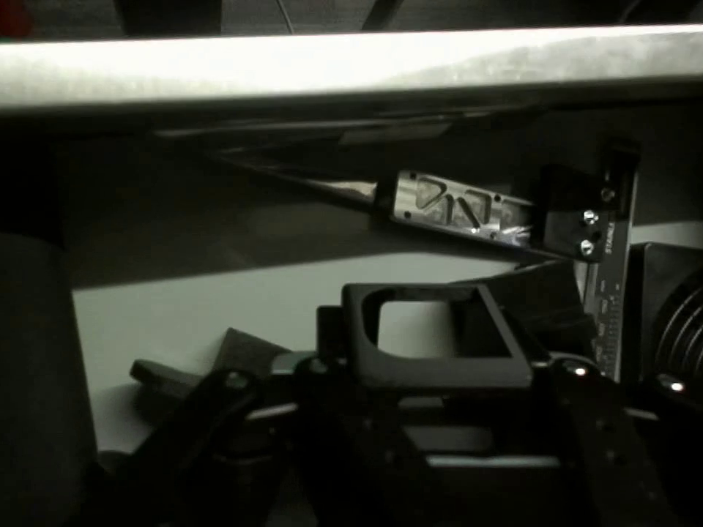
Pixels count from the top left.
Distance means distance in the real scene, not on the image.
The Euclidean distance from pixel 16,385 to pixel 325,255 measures 4.5 in.
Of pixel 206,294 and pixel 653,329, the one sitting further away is pixel 653,329.
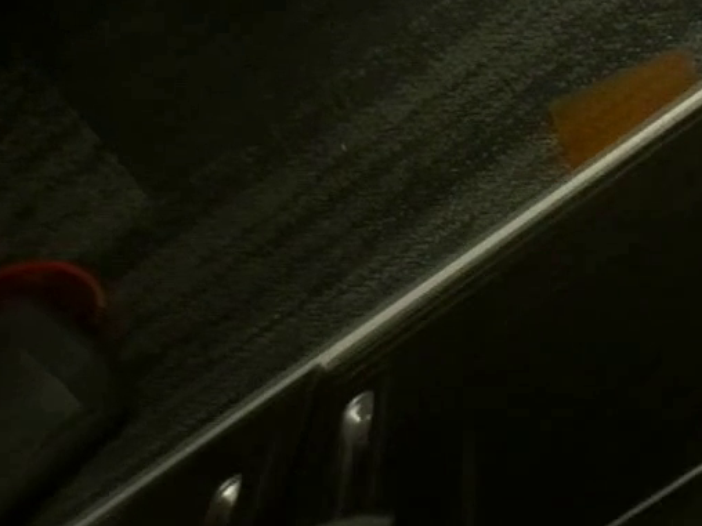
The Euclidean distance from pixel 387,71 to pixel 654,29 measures 9.5 in.
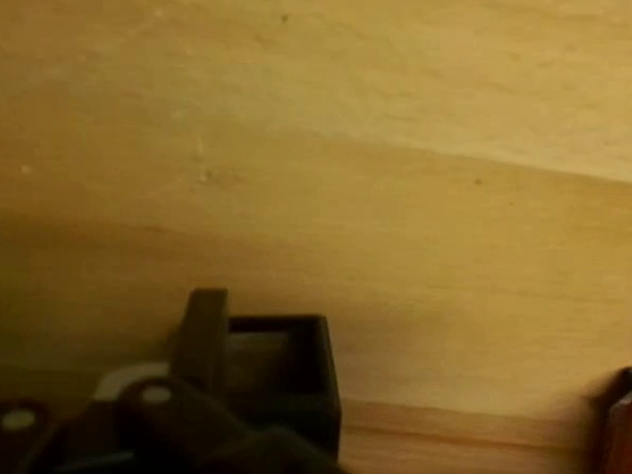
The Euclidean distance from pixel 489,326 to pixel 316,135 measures 3.6 in.
